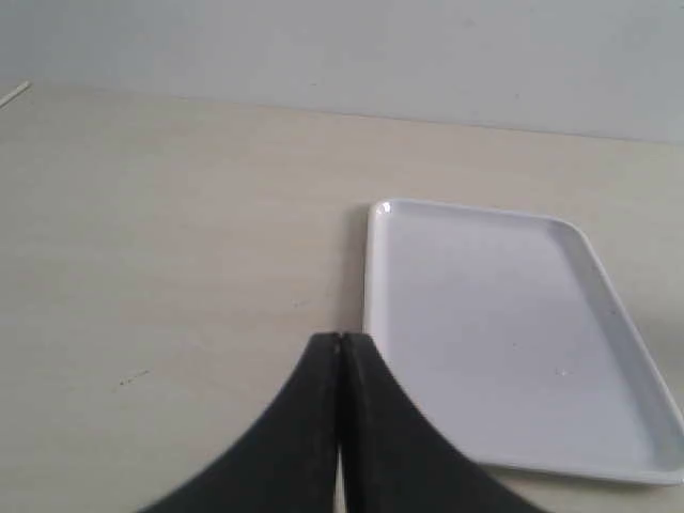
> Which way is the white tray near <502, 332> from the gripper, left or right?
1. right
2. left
1
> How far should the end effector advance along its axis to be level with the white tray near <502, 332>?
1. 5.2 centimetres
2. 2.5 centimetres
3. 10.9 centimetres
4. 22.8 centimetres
4
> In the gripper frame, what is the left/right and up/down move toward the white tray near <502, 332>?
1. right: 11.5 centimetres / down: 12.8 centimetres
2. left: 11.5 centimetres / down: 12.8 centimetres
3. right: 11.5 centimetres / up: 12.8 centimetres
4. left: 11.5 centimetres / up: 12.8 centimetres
1
